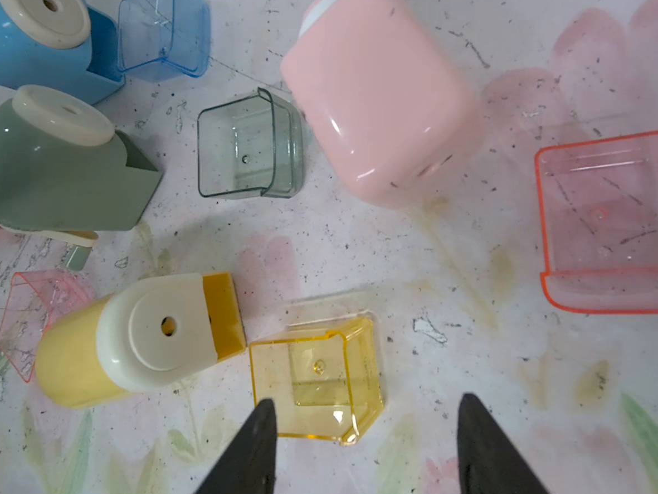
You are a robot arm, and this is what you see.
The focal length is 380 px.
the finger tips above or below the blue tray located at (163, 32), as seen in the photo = Below.
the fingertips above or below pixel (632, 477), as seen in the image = Above.
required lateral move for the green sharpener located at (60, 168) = Left.
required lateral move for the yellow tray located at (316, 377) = Left.
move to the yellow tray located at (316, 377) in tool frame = Left by 2.8 cm, then down by 9.0 cm, then forward by 8.7 cm.
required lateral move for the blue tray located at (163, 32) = Left.
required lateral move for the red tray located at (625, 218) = Right.
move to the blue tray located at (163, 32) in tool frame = Left by 13.9 cm, then up by 7.2 cm, then forward by 21.4 cm.
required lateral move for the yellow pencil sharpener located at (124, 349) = Left.
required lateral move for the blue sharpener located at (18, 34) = Left.
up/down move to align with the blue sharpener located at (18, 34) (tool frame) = Up by 7.2 cm.
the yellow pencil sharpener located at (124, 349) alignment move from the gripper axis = Left by 10.2 cm, then down by 3.3 cm.
